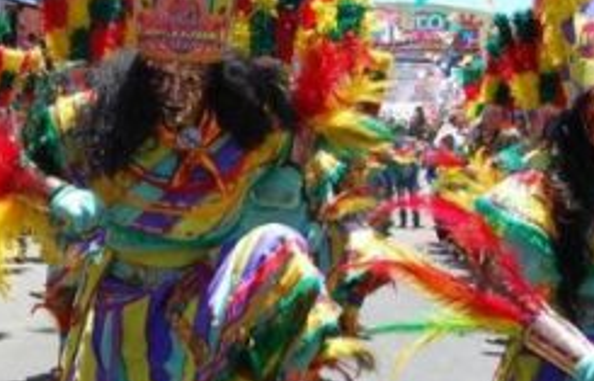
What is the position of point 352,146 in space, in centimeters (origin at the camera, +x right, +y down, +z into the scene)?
(24, -19, 622)

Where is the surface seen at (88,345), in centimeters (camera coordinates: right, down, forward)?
(-65, 49, 444)

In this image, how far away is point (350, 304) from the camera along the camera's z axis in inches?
418

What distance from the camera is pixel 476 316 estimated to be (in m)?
3.66

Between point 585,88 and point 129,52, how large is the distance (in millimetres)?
1488

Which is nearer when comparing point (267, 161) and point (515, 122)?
point (267, 161)

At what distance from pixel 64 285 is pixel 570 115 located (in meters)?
4.19

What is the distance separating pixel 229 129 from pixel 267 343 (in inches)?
27.9

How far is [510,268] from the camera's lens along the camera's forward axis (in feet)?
12.1

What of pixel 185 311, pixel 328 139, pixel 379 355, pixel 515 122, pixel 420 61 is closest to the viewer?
pixel 185 311

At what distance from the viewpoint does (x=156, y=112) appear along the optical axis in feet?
14.8

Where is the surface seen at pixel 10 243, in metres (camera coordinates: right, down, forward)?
(-1.00, 0.19, 4.92)

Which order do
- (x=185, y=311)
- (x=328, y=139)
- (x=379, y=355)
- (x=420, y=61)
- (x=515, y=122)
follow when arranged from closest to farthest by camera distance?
(x=185, y=311) → (x=328, y=139) → (x=379, y=355) → (x=515, y=122) → (x=420, y=61)

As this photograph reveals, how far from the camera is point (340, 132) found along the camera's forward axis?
6.19m

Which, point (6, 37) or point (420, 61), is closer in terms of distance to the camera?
point (6, 37)

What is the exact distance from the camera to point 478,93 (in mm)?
21017

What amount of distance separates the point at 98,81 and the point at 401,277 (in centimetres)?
144

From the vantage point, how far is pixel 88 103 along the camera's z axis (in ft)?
15.5

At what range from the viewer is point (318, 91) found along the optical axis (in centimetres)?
625

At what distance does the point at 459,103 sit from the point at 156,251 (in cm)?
2598

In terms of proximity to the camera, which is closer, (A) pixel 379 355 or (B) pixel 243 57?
(B) pixel 243 57

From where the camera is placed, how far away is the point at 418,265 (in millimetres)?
3707

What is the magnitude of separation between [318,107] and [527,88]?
144 centimetres
